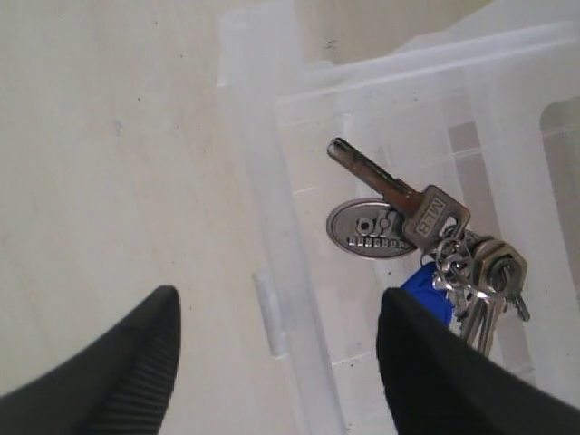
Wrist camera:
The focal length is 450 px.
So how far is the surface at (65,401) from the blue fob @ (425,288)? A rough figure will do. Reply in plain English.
The actual distance between the surface at (65,401) and the blue fob @ (425,288) is close to 14 cm.
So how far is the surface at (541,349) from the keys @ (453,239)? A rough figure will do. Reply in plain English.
The actual distance between the surface at (541,349) and the keys @ (453,239) is close to 23 cm.
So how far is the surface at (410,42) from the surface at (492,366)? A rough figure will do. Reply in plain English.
The actual distance between the surface at (410,42) and the surface at (492,366) is close to 30 cm.
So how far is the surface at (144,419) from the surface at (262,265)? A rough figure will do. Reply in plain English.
The actual distance between the surface at (144,419) and the surface at (262,265) is close to 22 cm.
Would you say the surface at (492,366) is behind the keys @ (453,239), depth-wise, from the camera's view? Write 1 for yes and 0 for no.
0
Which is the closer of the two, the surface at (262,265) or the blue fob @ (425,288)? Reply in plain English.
Of the surface at (262,265) and the blue fob @ (425,288), nearest the camera position is the blue fob @ (425,288).
